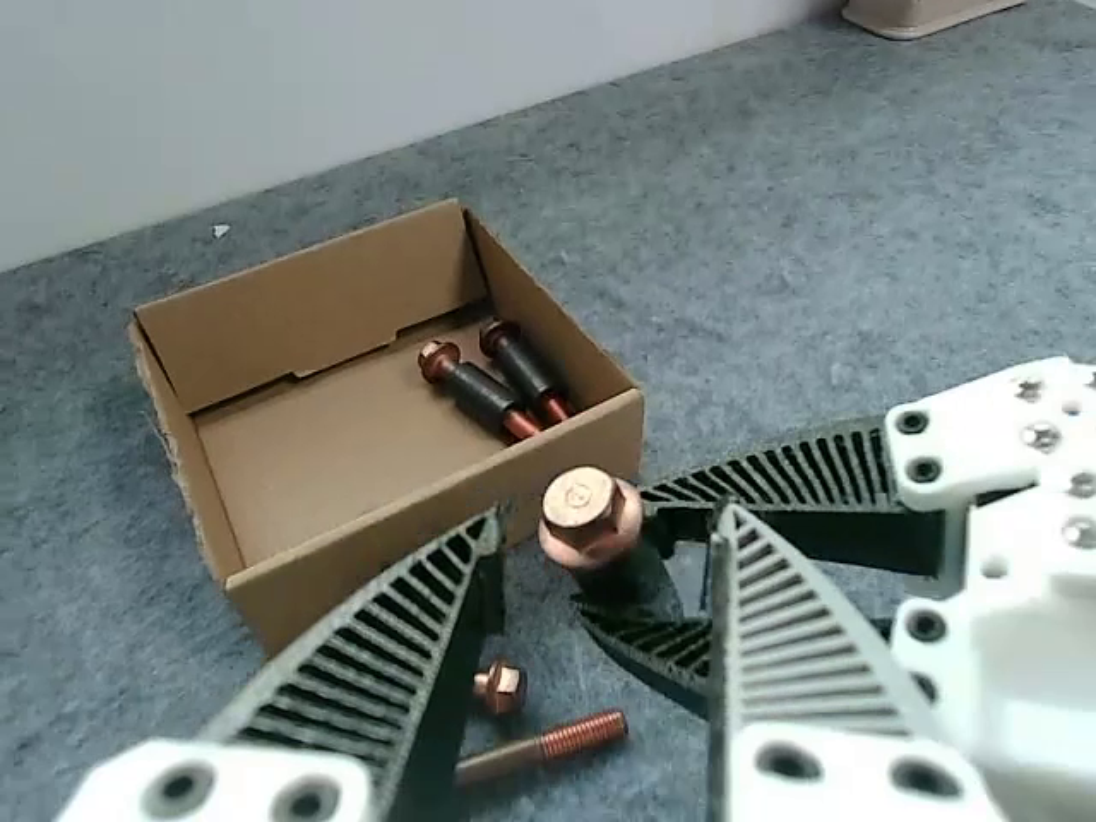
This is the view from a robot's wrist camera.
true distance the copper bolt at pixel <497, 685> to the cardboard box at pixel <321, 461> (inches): 5.2
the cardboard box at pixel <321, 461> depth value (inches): 12.8
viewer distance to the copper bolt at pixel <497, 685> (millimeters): 243
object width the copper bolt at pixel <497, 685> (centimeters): 1.5
